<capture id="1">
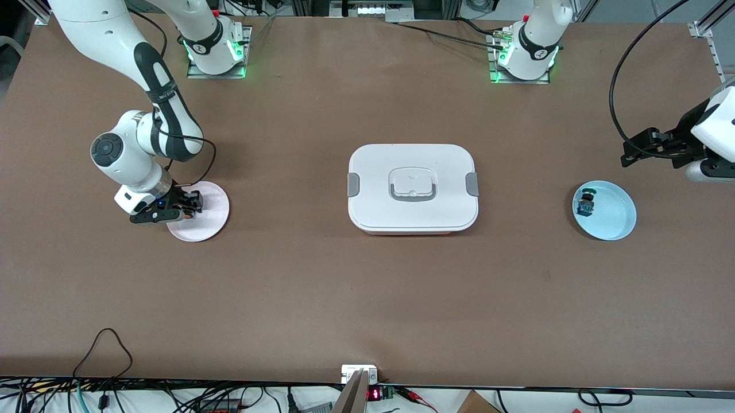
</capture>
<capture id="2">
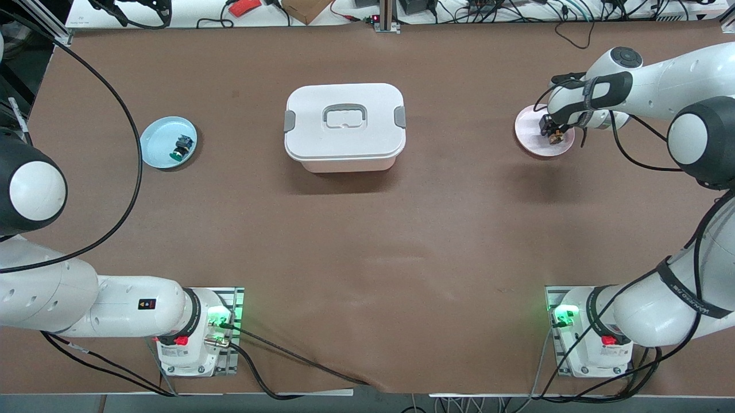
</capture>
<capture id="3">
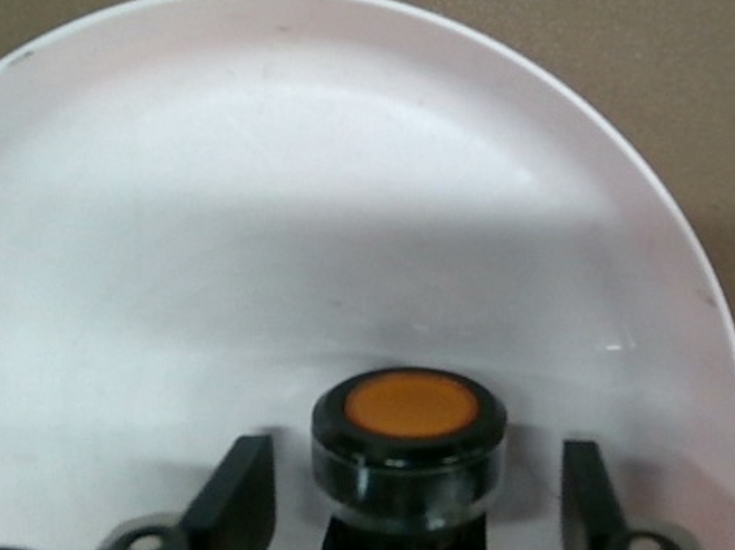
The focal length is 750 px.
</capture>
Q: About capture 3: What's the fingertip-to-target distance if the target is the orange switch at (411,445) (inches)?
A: 1.7
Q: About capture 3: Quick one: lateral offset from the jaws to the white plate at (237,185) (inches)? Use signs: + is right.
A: -1.5
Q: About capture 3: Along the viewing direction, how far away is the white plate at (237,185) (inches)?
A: 6.0
